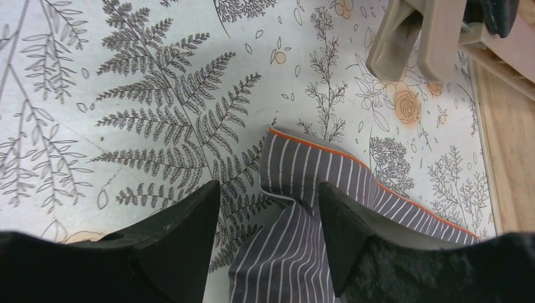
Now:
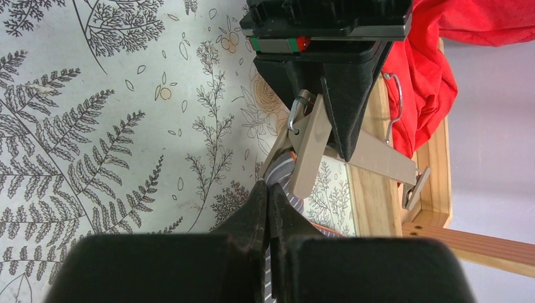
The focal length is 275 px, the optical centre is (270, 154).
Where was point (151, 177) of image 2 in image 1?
[264, 138]
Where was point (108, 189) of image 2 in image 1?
[227, 144]
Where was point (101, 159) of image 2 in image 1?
[222, 115]
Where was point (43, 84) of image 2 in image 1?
[182, 46]
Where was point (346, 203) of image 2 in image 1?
[484, 202]
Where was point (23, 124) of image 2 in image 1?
[166, 79]
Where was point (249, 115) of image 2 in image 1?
[364, 85]
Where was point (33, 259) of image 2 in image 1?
[167, 197]
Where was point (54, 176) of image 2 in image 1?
[186, 126]
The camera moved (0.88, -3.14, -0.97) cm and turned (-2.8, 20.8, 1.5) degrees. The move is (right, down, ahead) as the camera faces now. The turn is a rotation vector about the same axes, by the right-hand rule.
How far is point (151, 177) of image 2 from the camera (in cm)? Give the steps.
Match in image 1: (264, 138)
Lens distortion: small
Corrected for the turn = (264, 138) rotated by (2.8, -20.8, -1.5) degrees = (158, 124)
Disparity in y = 124 − 177 = -53 px
Pixels from centre = 124 − 154 = -30 px
Depth = (focal length × move down − pixels from centre × move ahead) ÷ disparity = (275 × (-3.14) − (-30) × (-0.97)) ÷ (-53) = (-863.5 − 29.1) ÷ (-53) = -892.6 ÷ (-53) = 16.8 cm
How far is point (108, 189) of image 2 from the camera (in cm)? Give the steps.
Match in image 1: (227, 144)
Lens distortion: small
Corrected for the turn = (227, 144) rotated by (2.8, -20.8, -1.5) degrees = (112, 131)
Disparity in y = 131 − 189 = -58 px
Pixels from centre = 131 − 154 = -23 px
Depth = (focal length × move down − pixels from centre × move ahead) ÷ disparity = (275 × (-3.14) − (-23) × (-0.97)) ÷ (-58) = (-863.5 − 22.31) ÷ (-58) = -885.81 ÷ (-58) = 15.3 cm
